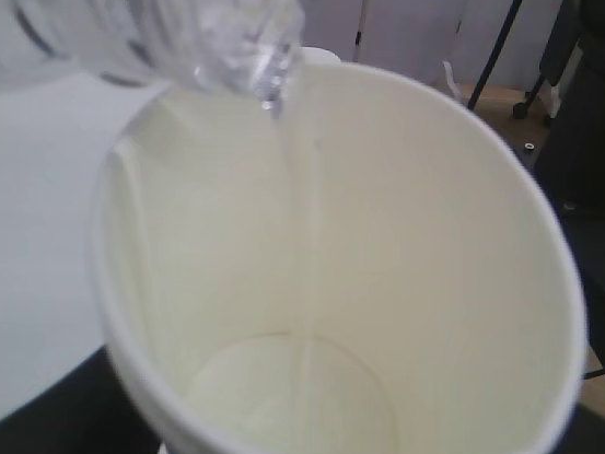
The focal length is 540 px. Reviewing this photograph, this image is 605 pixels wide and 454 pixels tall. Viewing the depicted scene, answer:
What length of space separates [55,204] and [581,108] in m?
0.35

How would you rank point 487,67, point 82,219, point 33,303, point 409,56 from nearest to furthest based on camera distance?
1. point 33,303
2. point 82,219
3. point 487,67
4. point 409,56

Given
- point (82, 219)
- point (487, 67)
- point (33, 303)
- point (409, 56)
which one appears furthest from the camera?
point (409, 56)

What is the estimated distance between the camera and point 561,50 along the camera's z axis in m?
1.70

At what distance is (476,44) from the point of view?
202.7cm

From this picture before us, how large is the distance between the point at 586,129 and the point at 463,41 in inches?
71.74

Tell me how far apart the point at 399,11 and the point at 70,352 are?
1770 millimetres

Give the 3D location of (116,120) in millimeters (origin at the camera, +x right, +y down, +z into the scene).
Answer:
(-155, -89, 443)

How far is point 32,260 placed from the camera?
32.0cm

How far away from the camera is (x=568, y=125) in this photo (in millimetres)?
362

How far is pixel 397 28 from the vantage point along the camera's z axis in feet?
6.06

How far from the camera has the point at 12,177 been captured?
374 mm

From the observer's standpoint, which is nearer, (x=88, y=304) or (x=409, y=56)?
(x=88, y=304)

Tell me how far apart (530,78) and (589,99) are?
2.03m

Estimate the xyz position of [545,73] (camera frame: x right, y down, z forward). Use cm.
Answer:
(79.5, -50.3, 178.3)

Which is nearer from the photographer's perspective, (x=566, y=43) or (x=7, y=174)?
(x=7, y=174)

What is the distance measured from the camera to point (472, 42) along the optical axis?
6.616 ft

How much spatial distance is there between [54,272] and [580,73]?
0.35m

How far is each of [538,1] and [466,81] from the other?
0.36m

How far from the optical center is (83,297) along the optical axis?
30.5 centimetres

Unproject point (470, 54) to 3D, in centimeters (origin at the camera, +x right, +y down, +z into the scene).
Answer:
(64.0, -65.8, 205.5)

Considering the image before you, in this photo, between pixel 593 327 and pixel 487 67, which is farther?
pixel 487 67

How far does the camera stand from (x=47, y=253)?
12.84 inches
